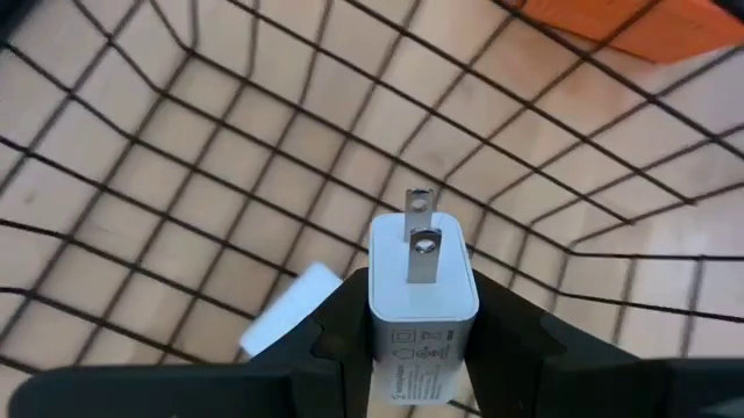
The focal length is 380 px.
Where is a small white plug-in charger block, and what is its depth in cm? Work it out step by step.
Position in the image: (422, 282)
Edges: (369, 297), (477, 297)
Span in the image = 477 - 369 = 108 px
Physical span ≈ 2.3 cm
Depth = focal length · physical span / span in the image = 380 · 2.3 / 108 = 8.1 cm
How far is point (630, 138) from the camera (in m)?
0.243
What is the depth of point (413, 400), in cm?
10.4
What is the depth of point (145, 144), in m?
0.172
